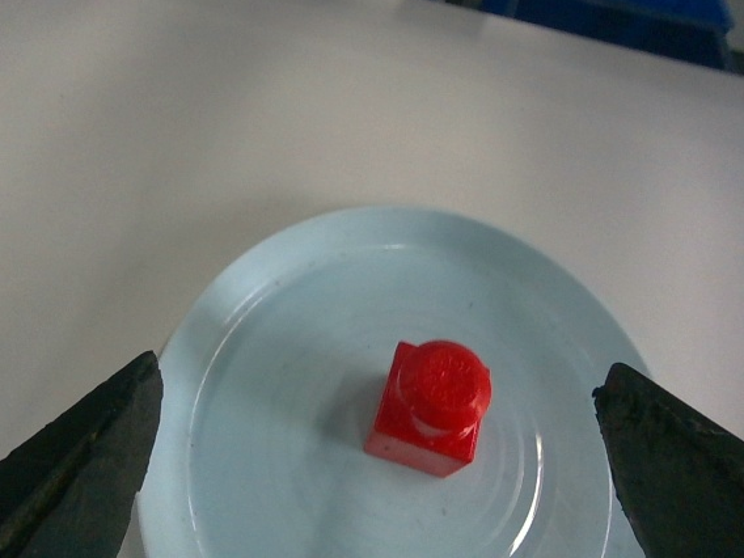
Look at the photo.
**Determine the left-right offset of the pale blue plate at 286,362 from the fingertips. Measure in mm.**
30 mm to the left

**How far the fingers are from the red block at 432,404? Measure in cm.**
5.6 cm

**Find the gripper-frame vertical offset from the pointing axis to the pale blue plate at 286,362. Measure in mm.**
72 mm down

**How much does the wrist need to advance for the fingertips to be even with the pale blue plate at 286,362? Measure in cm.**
8.3 cm

